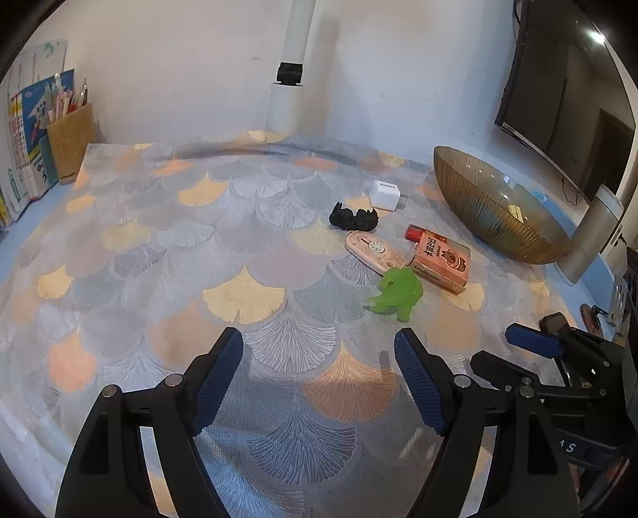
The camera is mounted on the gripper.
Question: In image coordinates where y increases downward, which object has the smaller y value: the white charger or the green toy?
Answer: The white charger

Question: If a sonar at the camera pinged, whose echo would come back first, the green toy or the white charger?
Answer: The green toy

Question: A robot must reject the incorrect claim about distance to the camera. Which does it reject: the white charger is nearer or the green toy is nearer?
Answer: The white charger is nearer

